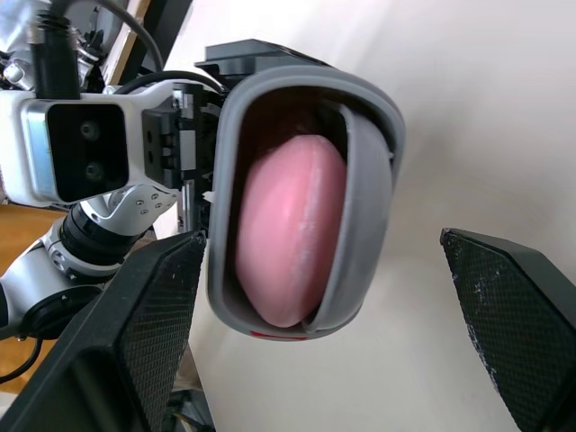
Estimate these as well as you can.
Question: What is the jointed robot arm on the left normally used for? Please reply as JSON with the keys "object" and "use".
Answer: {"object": "robot arm", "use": "moving and handling objects"}

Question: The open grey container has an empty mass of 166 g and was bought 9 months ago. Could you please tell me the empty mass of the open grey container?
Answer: The open grey container has an empty mass of 166 g.

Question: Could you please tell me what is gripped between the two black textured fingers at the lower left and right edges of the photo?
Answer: Nothing

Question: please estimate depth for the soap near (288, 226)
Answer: 7.4 centimeters

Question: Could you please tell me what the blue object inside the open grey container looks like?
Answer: The object inside the grey container is pink rather than blue, with a smooth, rounded shape.

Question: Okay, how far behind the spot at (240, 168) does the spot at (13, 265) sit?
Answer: 20.3 centimeters

